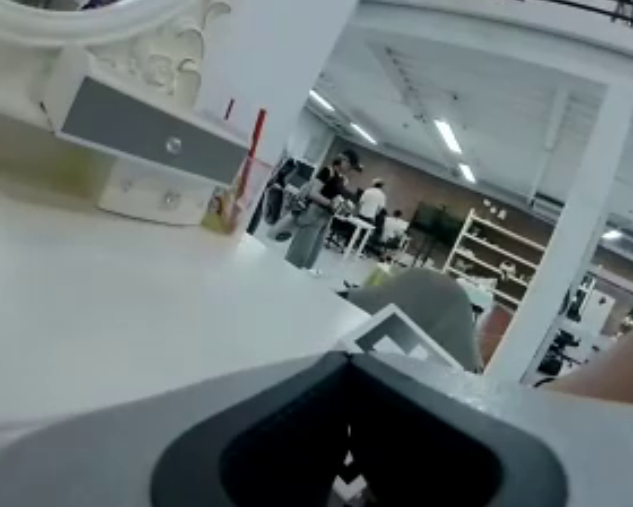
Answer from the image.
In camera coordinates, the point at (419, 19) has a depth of 240cm.
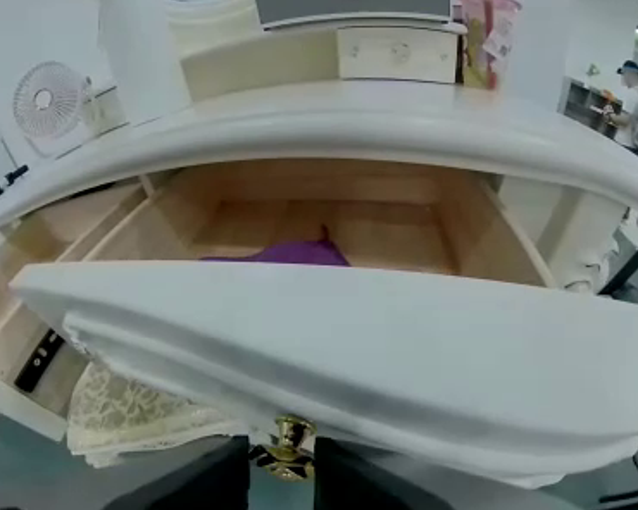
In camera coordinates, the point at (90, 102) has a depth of 36cm.
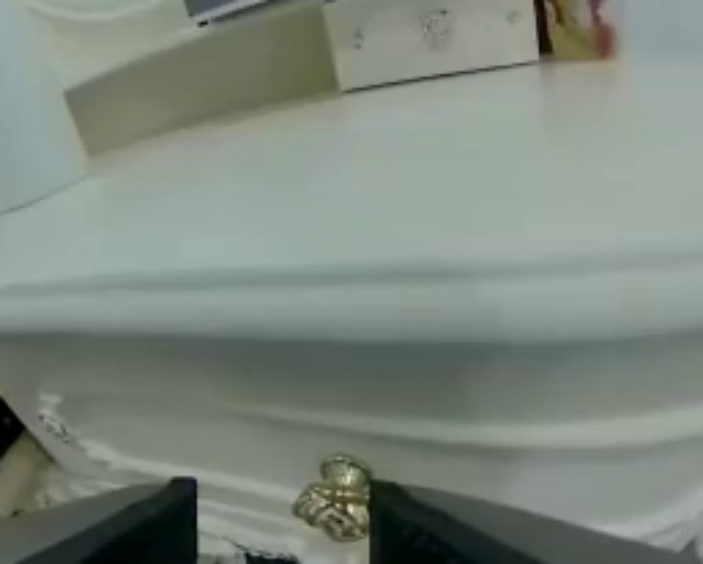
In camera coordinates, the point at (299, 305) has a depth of 9cm.
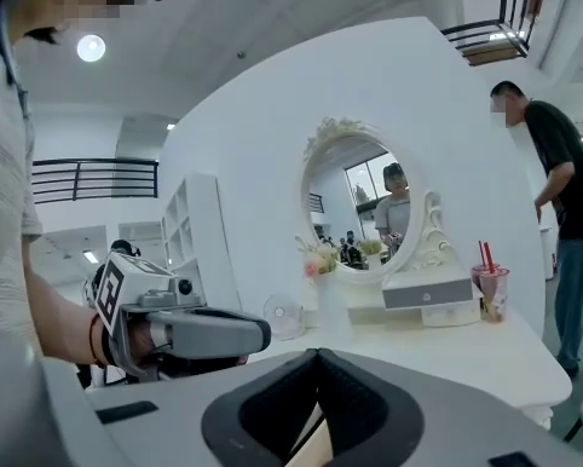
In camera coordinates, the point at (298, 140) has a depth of 90cm.
